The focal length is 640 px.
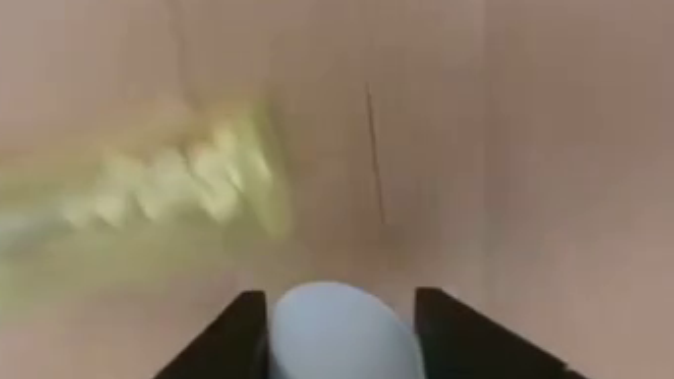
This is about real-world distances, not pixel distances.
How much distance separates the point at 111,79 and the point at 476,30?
0.191ft

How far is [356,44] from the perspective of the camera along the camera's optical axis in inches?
3.96

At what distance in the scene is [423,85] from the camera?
0.341 feet

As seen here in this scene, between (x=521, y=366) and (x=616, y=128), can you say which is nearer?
(x=521, y=366)

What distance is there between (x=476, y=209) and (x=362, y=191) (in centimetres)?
2.0

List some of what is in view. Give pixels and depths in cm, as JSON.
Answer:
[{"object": "yellow vial", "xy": [67, 216], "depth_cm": 11.4}, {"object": "white cap", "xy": [342, 362], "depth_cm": 9.3}]

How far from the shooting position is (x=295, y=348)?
0.092 m

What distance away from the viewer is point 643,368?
0.429 feet

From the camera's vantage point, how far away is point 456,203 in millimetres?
113

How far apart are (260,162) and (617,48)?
0.058 meters

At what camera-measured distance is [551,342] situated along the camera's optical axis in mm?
128

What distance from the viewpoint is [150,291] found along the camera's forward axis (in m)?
0.122

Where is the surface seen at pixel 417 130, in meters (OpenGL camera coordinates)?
(0.013, 0.010, -0.107)

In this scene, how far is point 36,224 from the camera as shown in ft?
0.374

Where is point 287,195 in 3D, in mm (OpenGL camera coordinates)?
(-9, -1, -113)

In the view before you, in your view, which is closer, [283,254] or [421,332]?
[421,332]

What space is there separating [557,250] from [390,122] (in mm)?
39
